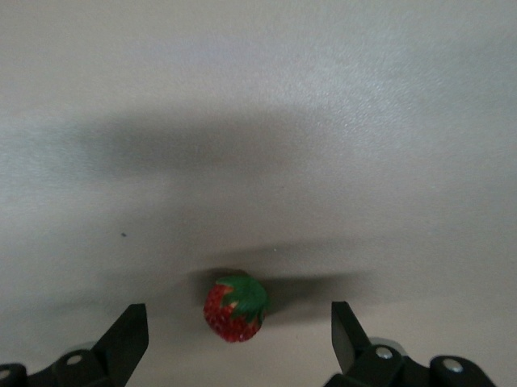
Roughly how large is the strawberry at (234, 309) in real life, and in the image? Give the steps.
Real span ≈ 3.3 cm
Opposite edges: (217, 334), (255, 279)
Span in pixels = √((255 - 217)² + (334 - 279)²) = 67 px
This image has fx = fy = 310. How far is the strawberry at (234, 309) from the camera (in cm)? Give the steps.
Distance from the camera = focal length · real span / span in pixels = 310 · 3.3 / 67 = 15.3 cm
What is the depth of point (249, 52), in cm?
15.2
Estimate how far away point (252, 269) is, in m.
0.177
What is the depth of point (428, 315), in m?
0.181
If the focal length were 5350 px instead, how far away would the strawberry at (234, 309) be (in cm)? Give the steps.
Distance from the camera = focal length · real span / span in pixels = 5350 · 3.3 / 67 = 263.5 cm
